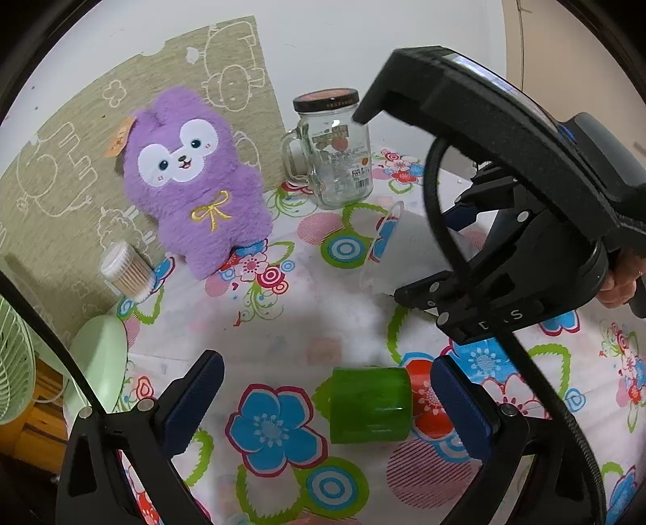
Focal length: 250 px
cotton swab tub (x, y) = (127, 272)
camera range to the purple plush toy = 20.2 centimetres
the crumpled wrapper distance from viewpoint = no crumpled wrapper visible
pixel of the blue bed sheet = no blue bed sheet visible
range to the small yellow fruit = not in the image
